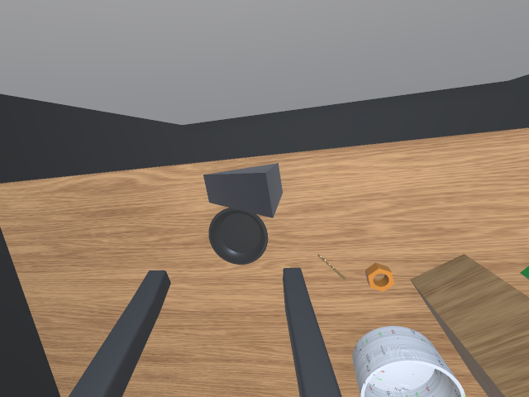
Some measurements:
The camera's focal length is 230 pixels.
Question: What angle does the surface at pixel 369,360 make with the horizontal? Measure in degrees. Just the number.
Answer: 88

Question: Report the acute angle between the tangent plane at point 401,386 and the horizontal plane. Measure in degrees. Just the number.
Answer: 0

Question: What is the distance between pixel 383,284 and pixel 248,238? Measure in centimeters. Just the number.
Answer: 21

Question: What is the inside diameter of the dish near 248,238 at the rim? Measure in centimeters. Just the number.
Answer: 8

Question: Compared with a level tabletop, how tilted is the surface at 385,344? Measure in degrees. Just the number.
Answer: 88

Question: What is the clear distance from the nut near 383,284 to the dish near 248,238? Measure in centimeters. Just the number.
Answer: 15

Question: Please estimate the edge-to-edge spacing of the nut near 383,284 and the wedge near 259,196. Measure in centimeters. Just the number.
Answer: 17

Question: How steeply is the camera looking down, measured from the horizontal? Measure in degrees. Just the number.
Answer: 75

